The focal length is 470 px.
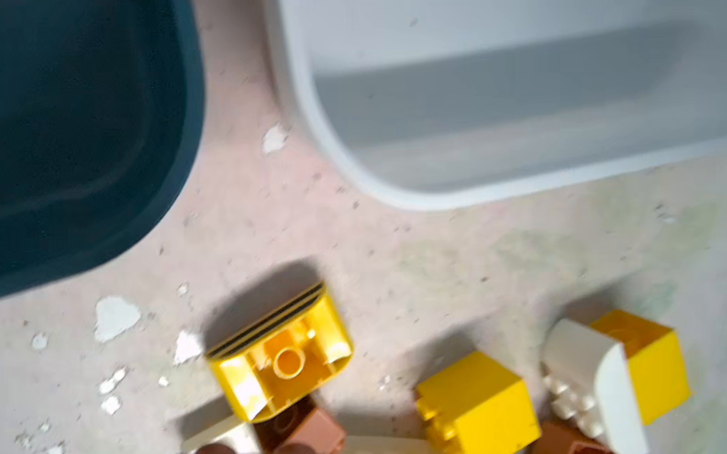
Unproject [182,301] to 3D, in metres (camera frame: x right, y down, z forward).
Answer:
(-0.080, 0.031, 0.193)

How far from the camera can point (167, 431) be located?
0.658ft

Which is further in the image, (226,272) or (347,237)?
(347,237)

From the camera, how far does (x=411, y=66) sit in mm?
216

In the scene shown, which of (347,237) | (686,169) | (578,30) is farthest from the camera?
(686,169)

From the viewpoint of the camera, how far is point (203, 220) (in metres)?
0.19

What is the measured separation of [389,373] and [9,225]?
7.20 inches

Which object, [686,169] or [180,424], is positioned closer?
[180,424]

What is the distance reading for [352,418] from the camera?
23.9 centimetres

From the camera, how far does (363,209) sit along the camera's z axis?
221mm

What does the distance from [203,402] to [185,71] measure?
147 millimetres

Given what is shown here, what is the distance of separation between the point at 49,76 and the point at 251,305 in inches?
4.77

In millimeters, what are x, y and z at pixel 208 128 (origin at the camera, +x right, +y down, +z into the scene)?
(-65, -38, 184)

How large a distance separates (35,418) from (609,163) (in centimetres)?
24.2

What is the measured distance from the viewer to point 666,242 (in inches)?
11.94

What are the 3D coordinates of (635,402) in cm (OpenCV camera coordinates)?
(12.7, 8.0, 26.8)

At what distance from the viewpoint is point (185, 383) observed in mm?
200

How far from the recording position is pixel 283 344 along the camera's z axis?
0.20 metres

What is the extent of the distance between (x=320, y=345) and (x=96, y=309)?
9.6cm

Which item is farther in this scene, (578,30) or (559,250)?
(559,250)

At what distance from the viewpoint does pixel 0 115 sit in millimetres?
147

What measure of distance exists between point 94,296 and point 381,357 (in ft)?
0.45

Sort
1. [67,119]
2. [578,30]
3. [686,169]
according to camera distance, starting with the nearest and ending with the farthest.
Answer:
[67,119]
[578,30]
[686,169]
